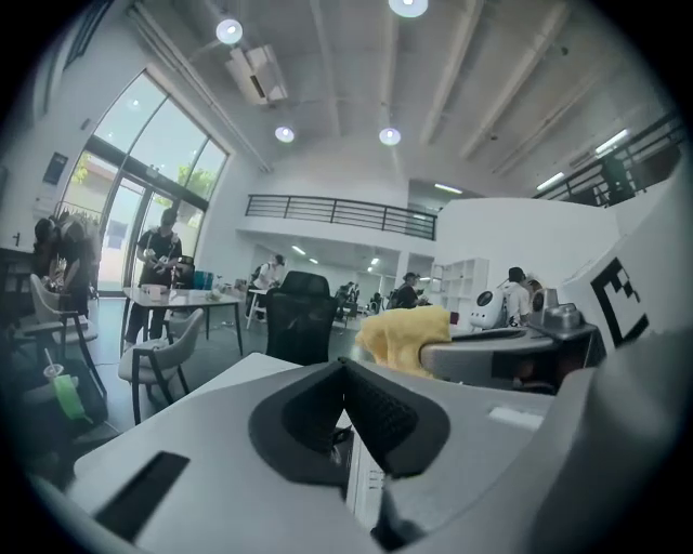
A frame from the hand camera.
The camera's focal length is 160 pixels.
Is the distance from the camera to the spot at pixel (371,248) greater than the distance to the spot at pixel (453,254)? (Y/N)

Y.

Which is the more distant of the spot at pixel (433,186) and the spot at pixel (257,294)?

spot at pixel (433,186)

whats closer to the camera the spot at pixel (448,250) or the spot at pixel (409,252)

spot at pixel (448,250)

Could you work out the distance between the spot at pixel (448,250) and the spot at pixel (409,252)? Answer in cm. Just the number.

106

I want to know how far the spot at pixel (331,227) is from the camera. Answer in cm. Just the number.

444

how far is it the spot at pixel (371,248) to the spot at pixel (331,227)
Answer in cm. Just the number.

127

